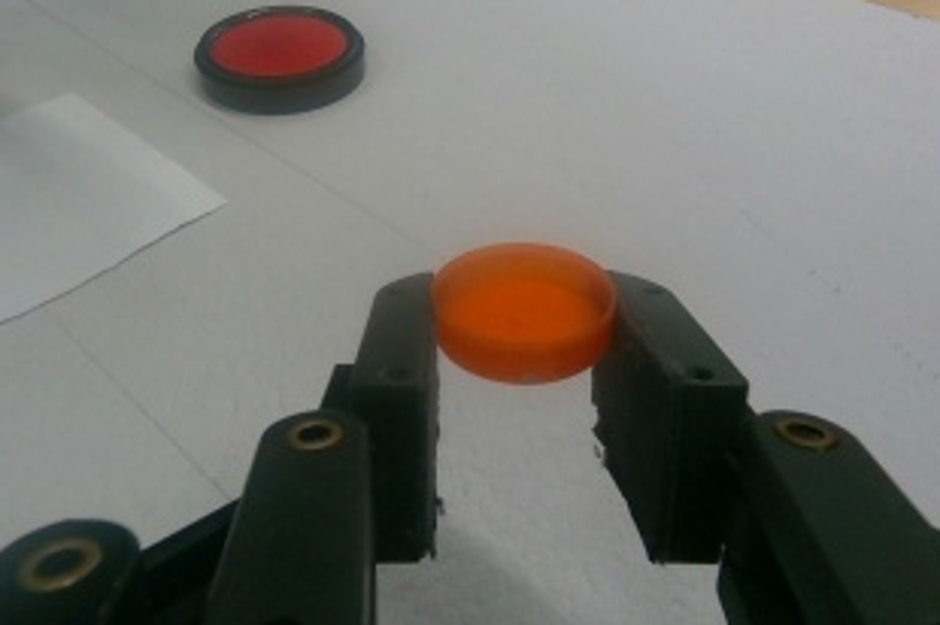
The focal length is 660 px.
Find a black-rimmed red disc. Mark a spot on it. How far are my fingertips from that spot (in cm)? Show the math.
Where the fingertips would meet: pixel (512, 329), depth ≈ 11.2 cm
Black-rimmed red disc: pixel (280, 56), depth ≈ 26.5 cm
Forward = object depth − fingertip depth = 26.5 − 11.2 = 15.3 cm
Right of the fingertips ≈ -8.1 cm
Down from the fingertips ≈ -10.1 cm
Straight-line distance = √(forward² + right² + down²) = √(15.3² + (-8.1)² + (-10.1)²) = 20.0 cm
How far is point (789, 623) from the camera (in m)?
0.058
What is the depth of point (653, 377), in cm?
7.6
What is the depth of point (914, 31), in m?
0.320
